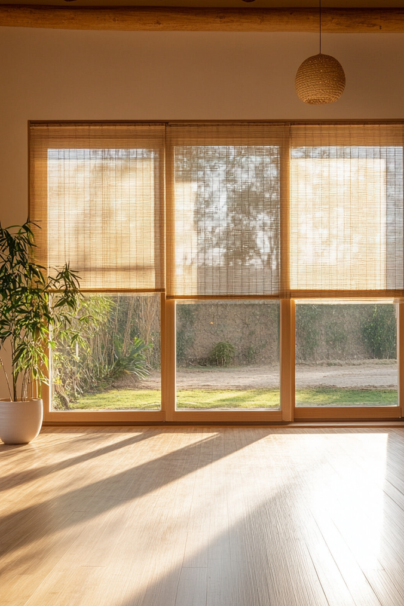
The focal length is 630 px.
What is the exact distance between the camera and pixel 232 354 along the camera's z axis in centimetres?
533

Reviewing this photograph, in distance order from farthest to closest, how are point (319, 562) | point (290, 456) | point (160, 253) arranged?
point (160, 253) → point (290, 456) → point (319, 562)

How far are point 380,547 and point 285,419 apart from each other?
290cm

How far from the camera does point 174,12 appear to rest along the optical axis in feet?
17.3

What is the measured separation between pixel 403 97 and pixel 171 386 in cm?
309

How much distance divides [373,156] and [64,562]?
428cm

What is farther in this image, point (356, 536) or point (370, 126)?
point (370, 126)

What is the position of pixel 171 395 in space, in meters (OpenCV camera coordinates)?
(-0.25, 0.78, 5.29)

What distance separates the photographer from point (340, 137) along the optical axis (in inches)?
212

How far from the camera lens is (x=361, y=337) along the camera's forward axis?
5435 millimetres

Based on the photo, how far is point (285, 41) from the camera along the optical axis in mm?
5392

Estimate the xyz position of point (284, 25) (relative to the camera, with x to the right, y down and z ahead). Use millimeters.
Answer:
(674, -2284, 5333)

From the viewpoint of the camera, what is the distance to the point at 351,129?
539 centimetres

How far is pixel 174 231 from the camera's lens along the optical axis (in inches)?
207

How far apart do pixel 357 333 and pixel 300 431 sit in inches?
39.7

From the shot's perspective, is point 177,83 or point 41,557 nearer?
point 41,557

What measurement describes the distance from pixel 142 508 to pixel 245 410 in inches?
97.5

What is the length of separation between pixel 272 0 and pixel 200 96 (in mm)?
1018

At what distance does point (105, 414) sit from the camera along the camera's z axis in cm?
526

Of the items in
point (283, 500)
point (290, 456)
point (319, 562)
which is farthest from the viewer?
point (290, 456)

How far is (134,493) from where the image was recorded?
3172mm

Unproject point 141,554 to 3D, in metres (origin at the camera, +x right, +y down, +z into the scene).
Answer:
(-0.22, 0.93, 2.32)
